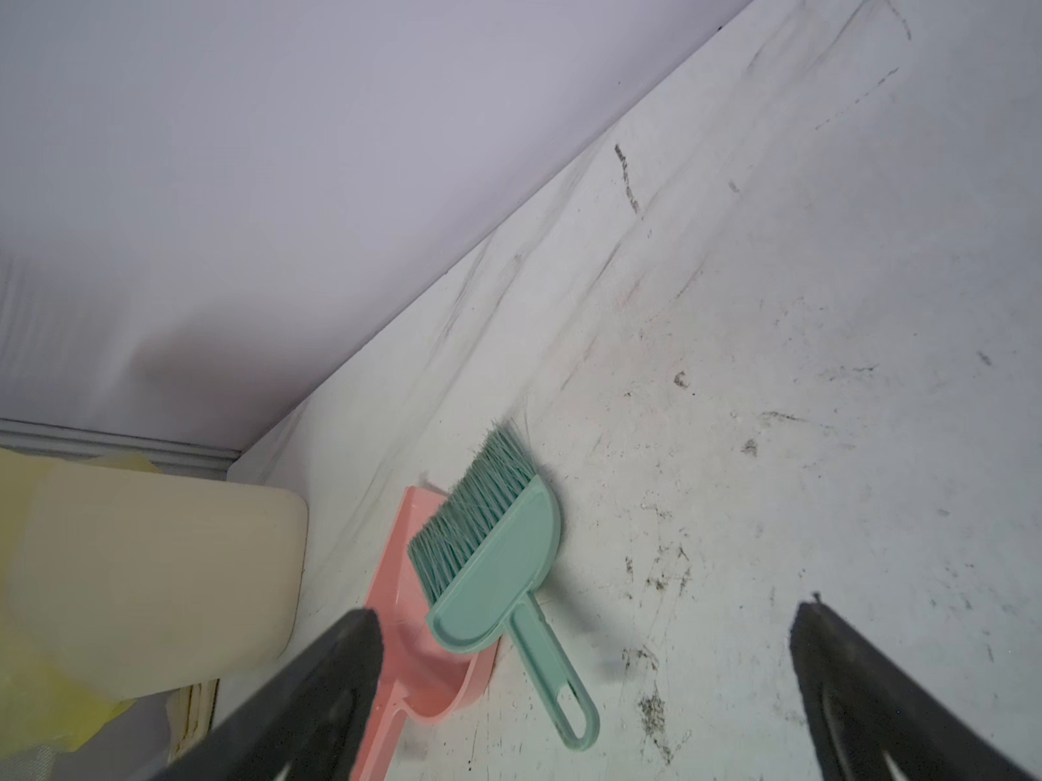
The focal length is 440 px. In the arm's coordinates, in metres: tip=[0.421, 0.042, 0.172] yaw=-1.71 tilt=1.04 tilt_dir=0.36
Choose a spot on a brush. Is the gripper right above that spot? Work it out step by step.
Brush: at (498, 554)
Going straight down, the gripper lands at: (782, 594)
Error right in the image ≈ -0.168 m
Error up in the image ≈ 0.021 m
Image right, in the arm's axes = (cos(yaw), sin(yaw)) = (cos(-1.71), sin(-1.71)) = (-0.139, -0.990)
Image up, in the arm's axes = (-sin(yaw), cos(yaw)) = (0.990, -0.139)
Move = error right * image right + error up * image up = -0.168 * (-0.139, -0.990) + 0.021 * (0.990, -0.139) = (0.044, 0.163) m
Goal = tip + move = (0.421, 0.042) + (0.044, 0.163) = (0.465, 0.205) m
Length of the move = sqrt(0.044^2 + 0.163^2) = 0.169 m
Lined up (within 0.02 m)? 0.169 >= 0.02, so no
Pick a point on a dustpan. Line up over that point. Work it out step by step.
Dustpan: at (404, 649)
Going straight down, the gripper lands at: (782, 594)
Error right in the image ≈ -0.293 m
Error up in the image ≈ -0.042 m
Image right, in the arm's axes = (cos(yaw), sin(yaw)) = (cos(-1.71), sin(-1.71)) = (-0.139, -0.990)
Image up, in the arm's axes = (-sin(yaw), cos(yaw)) = (0.990, -0.139)
Move = error right * image right + error up * image up = -0.293 * (-0.139, -0.990) + (-0.042) * (0.990, -0.139) = (-0.001, 0.296) m
Goal = tip + move = (0.421, 0.042) + (-0.001, 0.296) = (0.420, 0.338) m
Length of the move = sqrt((-0.001)^2 + 0.296^2) = 0.296 m
Already lined up (within 0.02 m)? 0.296 >= 0.02, so no
